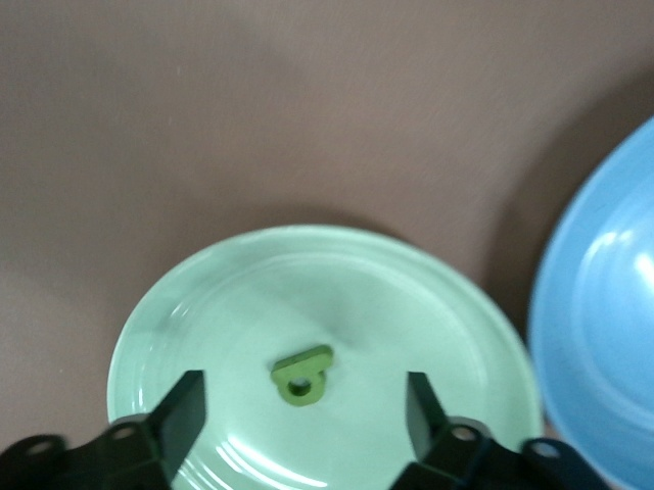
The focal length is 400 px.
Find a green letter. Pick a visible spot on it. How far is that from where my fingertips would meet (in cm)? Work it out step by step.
Where the fingertips would meet: pixel (305, 398), depth ~ 16.4 cm
Green letter: pixel (301, 373), depth ~ 18.9 cm
Ahead = object depth - fingertip depth = 18.9 - 16.4 = 2.5 cm
Right of the fingertips ~ -0.3 cm
Down from the fingertips ~ -0.3 cm
Distance = sqrt(ahead**2 + right**2 + down**2) = sqrt(2.5**2 + (-0.3)**2 + (-0.3)**2) = 2.5 cm
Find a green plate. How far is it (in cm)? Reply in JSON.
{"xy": [205, 295], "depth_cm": 18.7}
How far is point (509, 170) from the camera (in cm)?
16.8
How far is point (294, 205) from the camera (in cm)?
17.9
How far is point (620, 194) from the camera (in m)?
0.16
